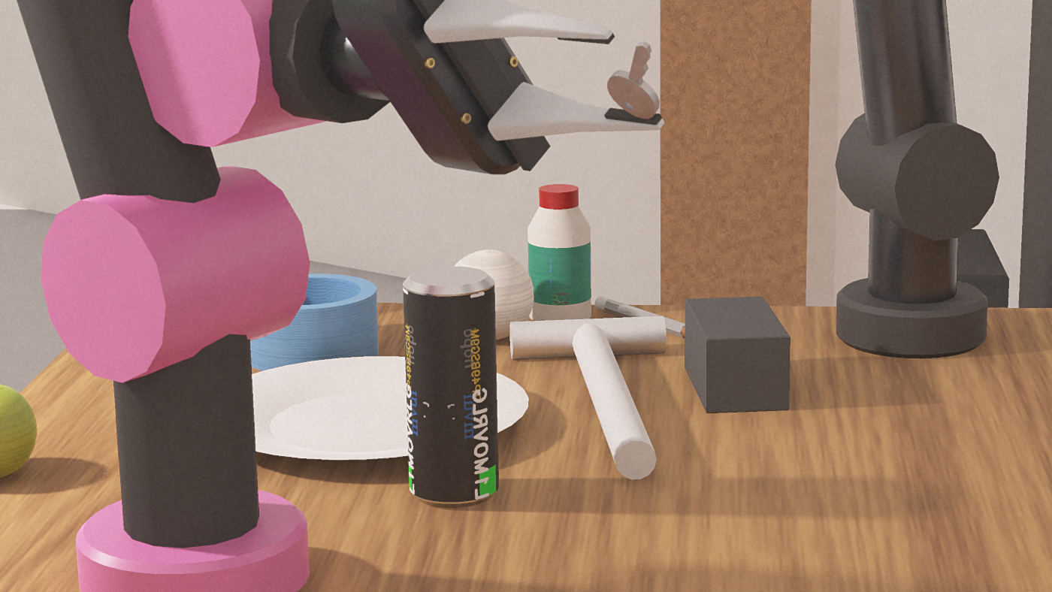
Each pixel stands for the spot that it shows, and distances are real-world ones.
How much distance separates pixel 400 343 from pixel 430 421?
34.8 cm

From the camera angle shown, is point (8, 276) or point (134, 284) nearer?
point (134, 284)

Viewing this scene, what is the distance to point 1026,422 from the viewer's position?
138.4 cm

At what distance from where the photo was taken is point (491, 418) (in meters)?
1.25

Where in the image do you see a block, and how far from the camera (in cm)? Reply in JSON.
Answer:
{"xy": [736, 354], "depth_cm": 140.3}

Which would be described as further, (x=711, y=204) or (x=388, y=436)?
(x=711, y=204)

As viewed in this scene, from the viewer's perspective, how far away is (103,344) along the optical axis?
42.30 inches

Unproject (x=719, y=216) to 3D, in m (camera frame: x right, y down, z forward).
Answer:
(0.399, -0.164, 4.434)

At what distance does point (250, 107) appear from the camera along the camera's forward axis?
102.7 centimetres

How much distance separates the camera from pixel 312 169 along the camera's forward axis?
5.53 metres

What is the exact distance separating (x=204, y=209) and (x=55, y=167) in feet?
17.07

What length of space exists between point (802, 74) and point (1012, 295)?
0.63m

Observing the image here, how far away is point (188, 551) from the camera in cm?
110.2

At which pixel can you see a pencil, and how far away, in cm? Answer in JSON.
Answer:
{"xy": [635, 312], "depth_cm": 162.1}

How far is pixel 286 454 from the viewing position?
4.273ft

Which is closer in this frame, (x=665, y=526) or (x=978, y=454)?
(x=665, y=526)

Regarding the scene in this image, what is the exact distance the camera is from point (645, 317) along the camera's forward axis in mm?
1542

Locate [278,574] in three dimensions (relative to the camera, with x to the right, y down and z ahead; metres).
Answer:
(-0.128, 0.144, 1.110)

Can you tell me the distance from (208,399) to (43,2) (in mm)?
215
